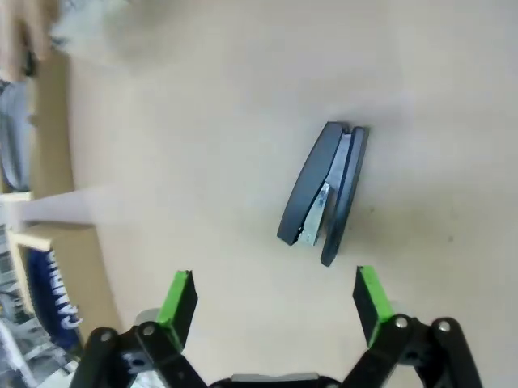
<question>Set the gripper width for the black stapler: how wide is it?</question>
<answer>Probably around 4.8 cm.</answer>
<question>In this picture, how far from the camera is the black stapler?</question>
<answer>23.6 cm.</answer>
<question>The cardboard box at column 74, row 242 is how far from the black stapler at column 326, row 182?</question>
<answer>It comes to 36.8 cm.</answer>
